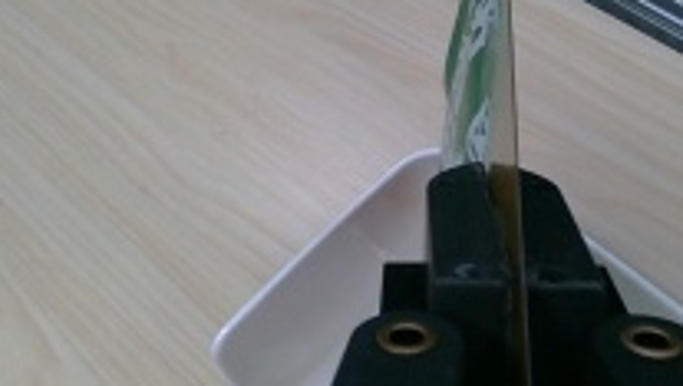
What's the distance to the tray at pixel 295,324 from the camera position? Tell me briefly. Somewhere near 29.4 cm.
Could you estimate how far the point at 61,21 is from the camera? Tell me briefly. About 46.2 cm.
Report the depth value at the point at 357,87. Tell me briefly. That's 41.4 cm.
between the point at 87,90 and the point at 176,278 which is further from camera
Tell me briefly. The point at 87,90, it's more distant.
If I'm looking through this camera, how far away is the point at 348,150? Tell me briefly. 39.6 cm.
